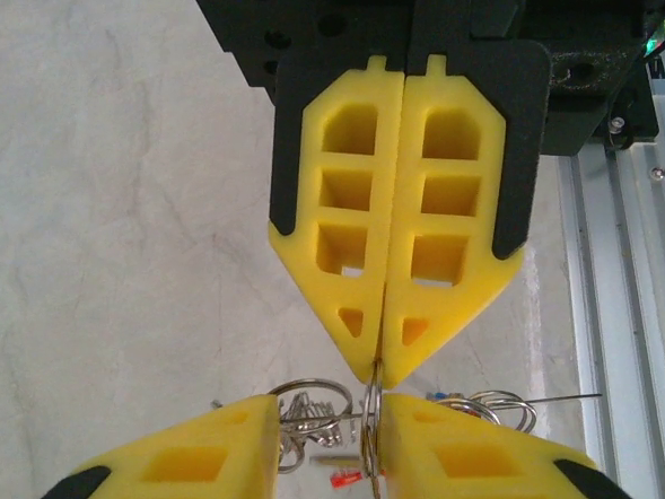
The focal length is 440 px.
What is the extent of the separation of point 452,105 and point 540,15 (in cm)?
4.2

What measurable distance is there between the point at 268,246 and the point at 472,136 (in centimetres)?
28.9

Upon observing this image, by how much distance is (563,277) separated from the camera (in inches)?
13.11

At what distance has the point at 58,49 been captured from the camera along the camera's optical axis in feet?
1.564

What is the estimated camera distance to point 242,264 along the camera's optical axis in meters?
0.358

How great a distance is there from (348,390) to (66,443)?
0.208 metres

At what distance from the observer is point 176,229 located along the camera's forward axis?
0.376m

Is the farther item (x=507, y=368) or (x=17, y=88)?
(x=17, y=88)

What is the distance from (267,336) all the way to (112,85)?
31.6cm

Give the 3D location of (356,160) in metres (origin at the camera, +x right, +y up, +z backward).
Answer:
(0.005, 0.017, -0.087)

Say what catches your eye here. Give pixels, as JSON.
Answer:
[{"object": "small keys", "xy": [324, 436]}]

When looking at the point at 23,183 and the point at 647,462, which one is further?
the point at 23,183

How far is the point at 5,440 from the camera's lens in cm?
31.8

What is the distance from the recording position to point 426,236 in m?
0.085

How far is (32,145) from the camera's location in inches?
16.78

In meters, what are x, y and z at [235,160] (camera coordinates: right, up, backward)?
(-0.088, 0.080, -0.399)

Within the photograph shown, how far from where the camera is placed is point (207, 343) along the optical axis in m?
0.335

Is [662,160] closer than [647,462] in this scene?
No
